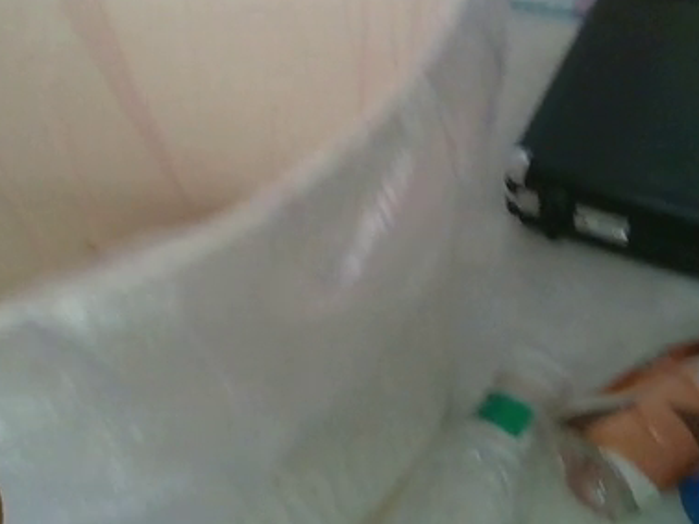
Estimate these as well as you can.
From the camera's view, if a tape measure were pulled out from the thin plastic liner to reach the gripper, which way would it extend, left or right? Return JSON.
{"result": "right"}
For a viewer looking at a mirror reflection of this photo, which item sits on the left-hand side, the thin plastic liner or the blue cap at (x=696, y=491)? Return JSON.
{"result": "the blue cap"}
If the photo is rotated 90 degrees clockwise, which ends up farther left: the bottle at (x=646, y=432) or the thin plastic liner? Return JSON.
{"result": "the bottle"}
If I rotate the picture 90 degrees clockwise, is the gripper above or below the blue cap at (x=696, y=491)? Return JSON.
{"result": "above"}
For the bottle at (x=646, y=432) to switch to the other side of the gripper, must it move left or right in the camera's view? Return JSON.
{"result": "left"}
